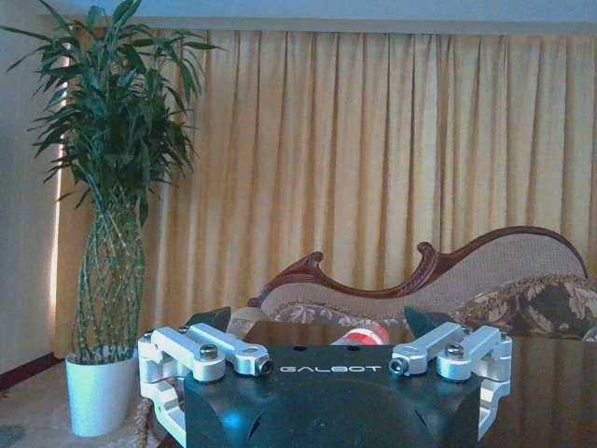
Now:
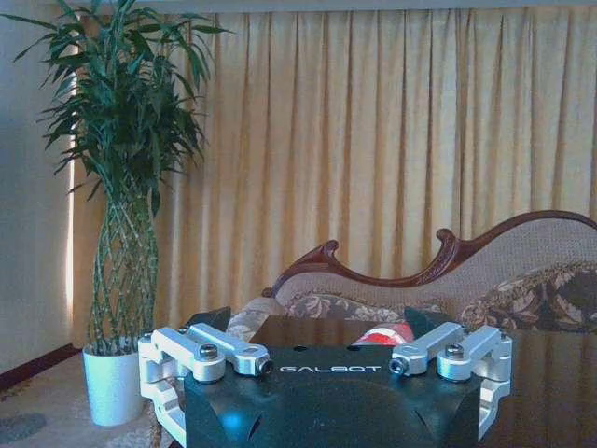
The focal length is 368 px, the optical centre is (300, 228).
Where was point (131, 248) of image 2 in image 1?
[118, 257]
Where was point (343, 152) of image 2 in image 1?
[329, 167]
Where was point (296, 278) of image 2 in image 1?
[281, 288]
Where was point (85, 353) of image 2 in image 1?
[68, 362]
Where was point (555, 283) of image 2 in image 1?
[527, 295]
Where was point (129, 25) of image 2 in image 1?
[122, 39]
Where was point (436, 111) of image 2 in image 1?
[417, 129]
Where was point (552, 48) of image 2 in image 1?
[525, 74]
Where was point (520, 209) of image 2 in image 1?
[496, 225]
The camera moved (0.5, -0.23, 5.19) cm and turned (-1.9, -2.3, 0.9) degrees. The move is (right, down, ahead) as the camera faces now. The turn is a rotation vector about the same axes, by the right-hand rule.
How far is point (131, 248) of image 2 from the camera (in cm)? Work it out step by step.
Same point in image 1: (118, 257)
Lens distortion: small
With the camera's turn undone = (118, 257) rotated by (1.9, 2.3, -0.9) degrees = (137, 247)
Disparity in x = 137 - 131 = 6 px, too small to triangulate
Estimated depth: about 185.1 cm
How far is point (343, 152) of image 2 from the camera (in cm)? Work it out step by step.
Same point in image 1: (329, 167)
Lens distortion: small
With the camera's turn undone = (329, 167) rotated by (1.9, 2.3, -0.9) degrees = (343, 154)
Disparity in y = 154 - 152 = 2 px, too small to triangulate
Estimated depth: about 235.0 cm
